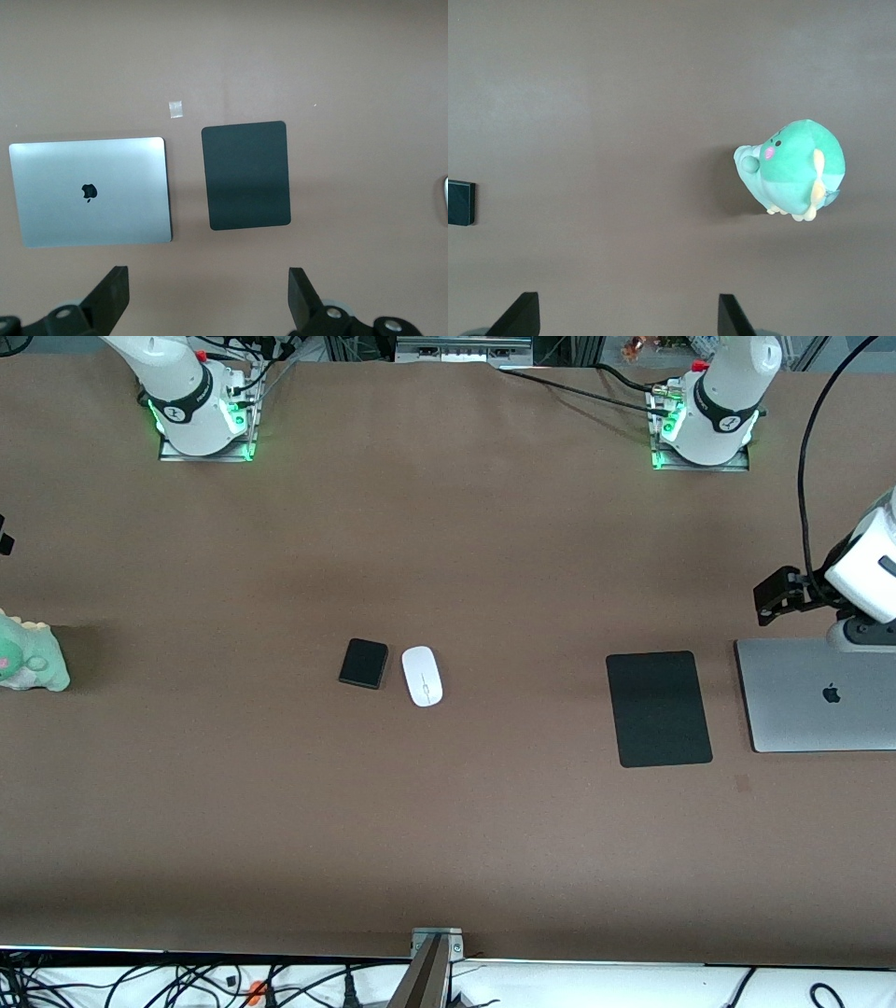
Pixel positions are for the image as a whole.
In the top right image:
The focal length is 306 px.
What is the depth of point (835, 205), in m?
0.560
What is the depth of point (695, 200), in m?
0.570
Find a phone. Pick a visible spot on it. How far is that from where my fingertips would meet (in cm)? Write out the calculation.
Where the fingertips would meet: at (631, 301), depth ≈ 16.4 cm
Phone: at (454, 203), depth ≈ 57.7 cm
Forward = object depth − fingertip depth = 57.7 − 16.4 = 41.3 cm
Right of the fingertips ≈ -36.7 cm
Down from the fingertips ≈ -3.6 cm
Straight-line distance = √(forward² + right² + down²) = √(41.3² + (-36.7)² + (-3.6)²) = 55.4 cm
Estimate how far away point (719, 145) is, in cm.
55.0
